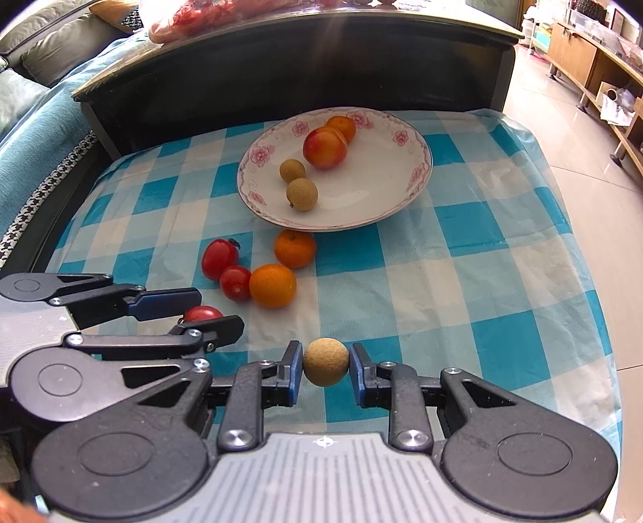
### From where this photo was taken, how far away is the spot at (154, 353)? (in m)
0.106 metres

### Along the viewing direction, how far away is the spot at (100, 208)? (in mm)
314 millimetres

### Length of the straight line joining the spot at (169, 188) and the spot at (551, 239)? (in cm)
40.5 centimetres

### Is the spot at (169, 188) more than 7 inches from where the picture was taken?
yes

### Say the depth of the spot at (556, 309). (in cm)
18.3 centimetres

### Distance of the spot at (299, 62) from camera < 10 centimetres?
no

